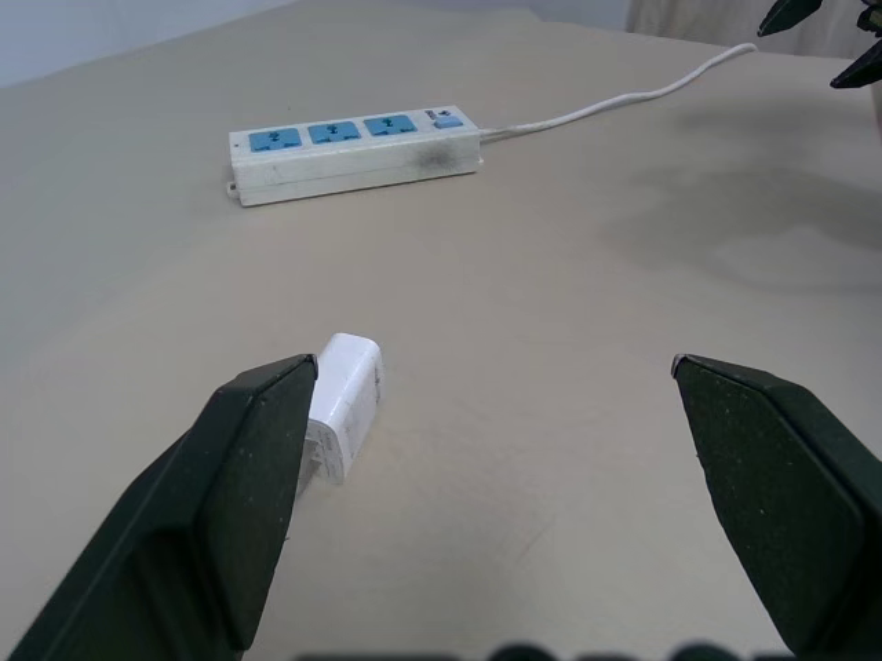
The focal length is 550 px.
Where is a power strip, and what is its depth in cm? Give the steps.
Position in the image: (295, 161)
Endpoints: (233, 170), (480, 135)
Size in pixels = sqrt((480 - 233)^2 + (170 - 135)^2) = 249 px
Actual size: about 17.1 cm
Distance from the camera = focal length * actual size / size in pixels = 550 * 17.1 / 249 = 37.8 cm
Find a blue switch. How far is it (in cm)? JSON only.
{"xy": [445, 123], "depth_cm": 39.3}
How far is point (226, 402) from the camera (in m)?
0.07
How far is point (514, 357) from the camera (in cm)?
27.3
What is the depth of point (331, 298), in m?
0.30
